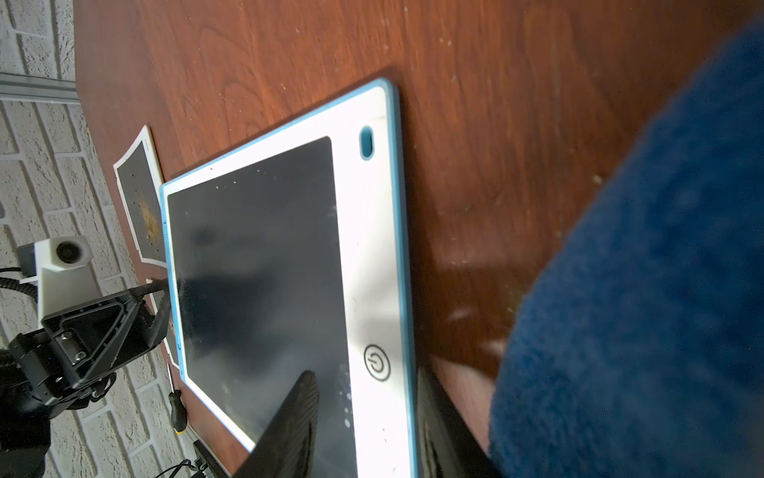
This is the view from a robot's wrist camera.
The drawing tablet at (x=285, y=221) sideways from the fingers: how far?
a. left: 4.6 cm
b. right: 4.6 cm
a.

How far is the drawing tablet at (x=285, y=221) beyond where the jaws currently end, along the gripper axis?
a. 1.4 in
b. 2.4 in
b.

